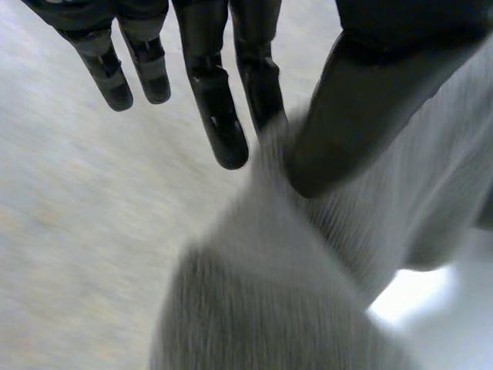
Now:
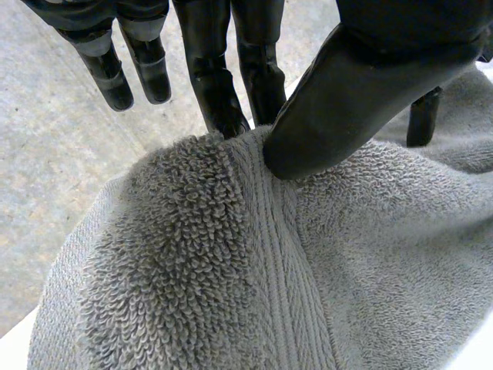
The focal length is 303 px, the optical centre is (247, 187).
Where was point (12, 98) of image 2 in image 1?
[129, 206]
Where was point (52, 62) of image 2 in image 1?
[164, 171]
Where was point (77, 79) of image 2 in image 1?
[183, 184]
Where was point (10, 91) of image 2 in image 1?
[128, 200]
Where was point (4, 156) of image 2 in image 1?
[116, 263]
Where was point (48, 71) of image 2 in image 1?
[160, 179]
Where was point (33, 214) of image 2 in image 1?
[136, 325]
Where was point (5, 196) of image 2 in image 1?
[113, 304]
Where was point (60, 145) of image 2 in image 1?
[166, 249]
